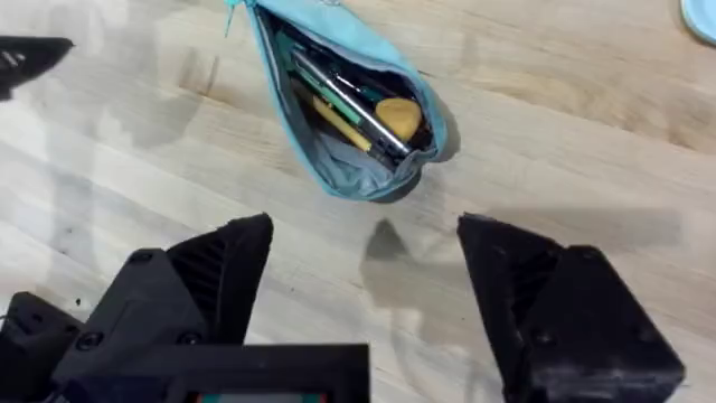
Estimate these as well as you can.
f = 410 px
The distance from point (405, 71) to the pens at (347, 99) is 7.3 cm.
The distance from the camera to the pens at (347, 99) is 36.4 cm.
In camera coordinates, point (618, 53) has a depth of 34.4 cm.
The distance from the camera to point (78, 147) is 48.5 cm.
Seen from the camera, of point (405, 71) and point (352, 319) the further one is point (352, 319).
